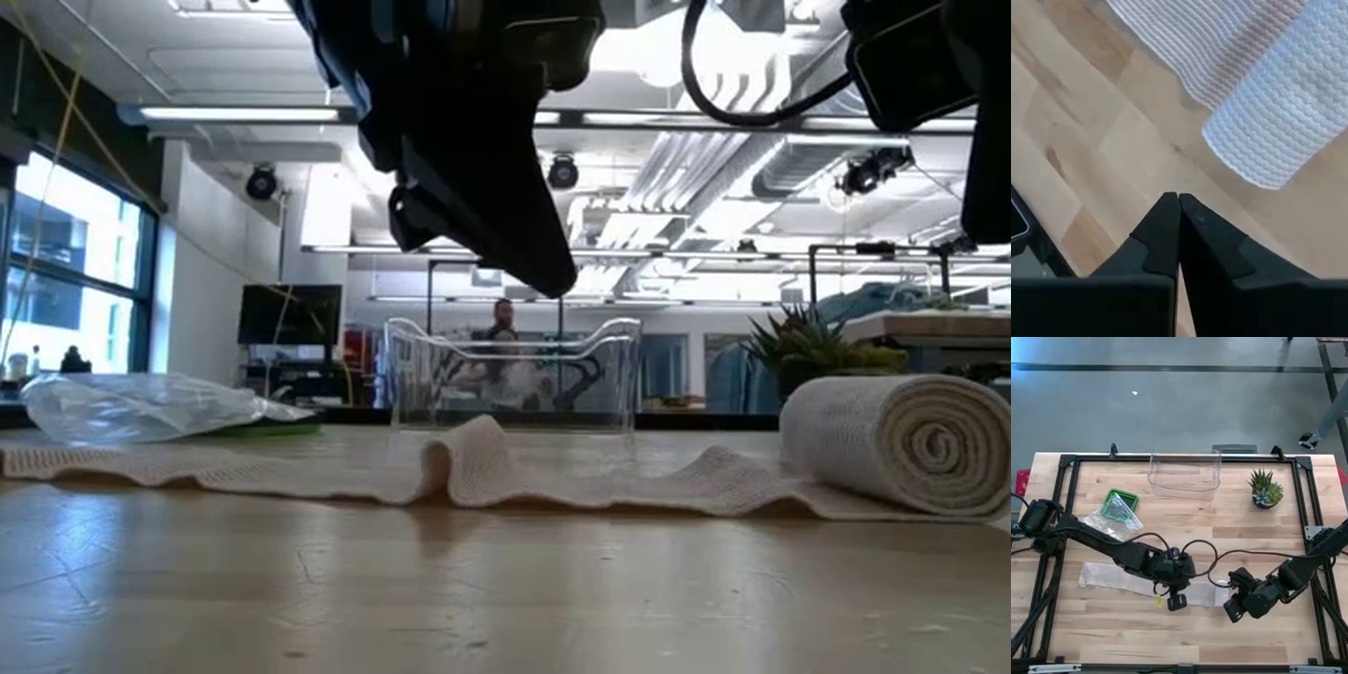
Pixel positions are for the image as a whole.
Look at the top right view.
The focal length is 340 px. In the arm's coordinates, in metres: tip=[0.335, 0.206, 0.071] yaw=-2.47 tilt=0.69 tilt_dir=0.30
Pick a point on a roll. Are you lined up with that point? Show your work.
Roll: at (1321, 74)
Spot straight below the gripper: (1264, 169)
Error right in the image ~ 0.031 m
Error up in the image ~ 0.043 m
Image right, in the arm's axes = (cos(yaw), sin(yaw)) = (cos(-2.47), sin(-2.47)) = (-0.783, -0.622)
Image up, in the arm's axes = (-sin(yaw), cos(yaw)) = (0.622, -0.783)
Move = error right * image right + error up * image up = 0.031 * (-0.783, -0.622) + 0.043 * (0.622, -0.783) = (0.002, -0.053) m
Target = tip + move = (0.335, 0.206) + (0.002, -0.053) = (0.337, 0.153) m
Length of the move = sqrt(0.002**2 + (-0.053)**2) = 0.053 m
Lined up (within 0.02 m)? 0.053 >= 0.02, so no
